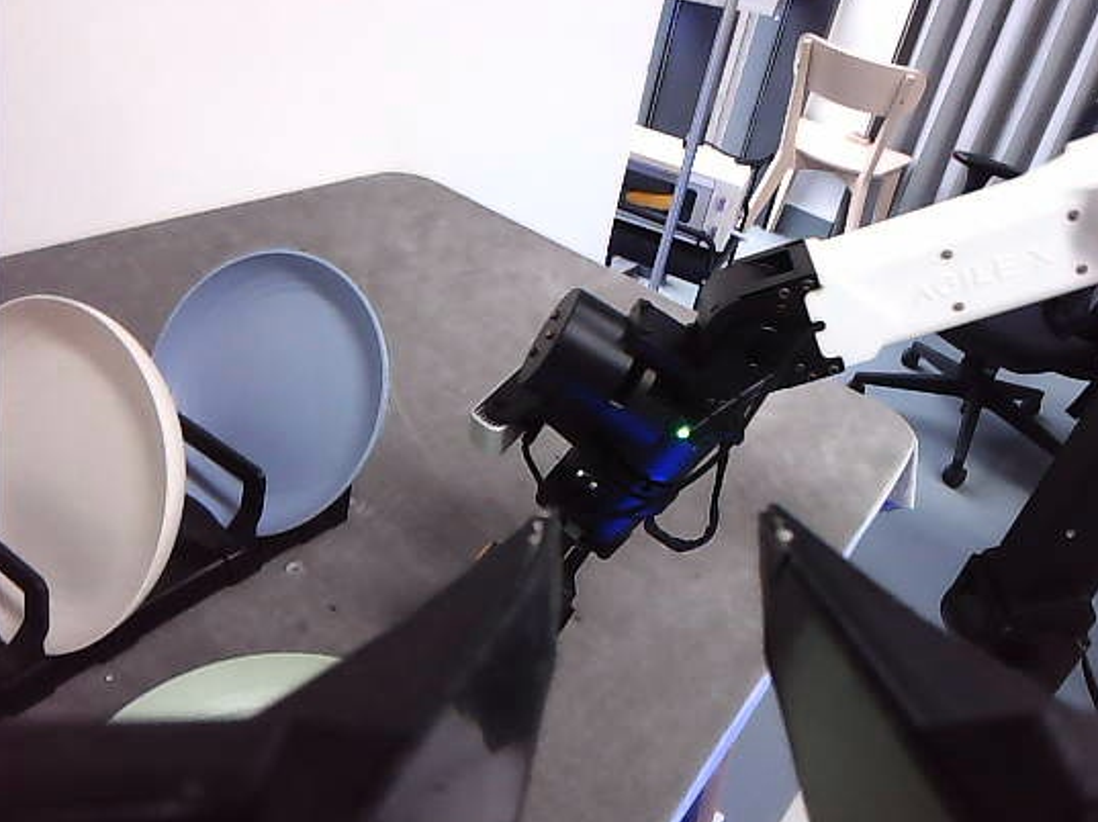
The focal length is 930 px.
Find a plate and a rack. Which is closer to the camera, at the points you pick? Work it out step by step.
Plate: at (88, 436), depth ≈ 53.3 cm
Rack: at (211, 555), depth ≈ 60.4 cm
Comparison: 53.3 < 60.4
Answer: plate
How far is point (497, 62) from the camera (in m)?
1.276
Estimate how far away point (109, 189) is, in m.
0.905
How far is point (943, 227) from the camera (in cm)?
43.7
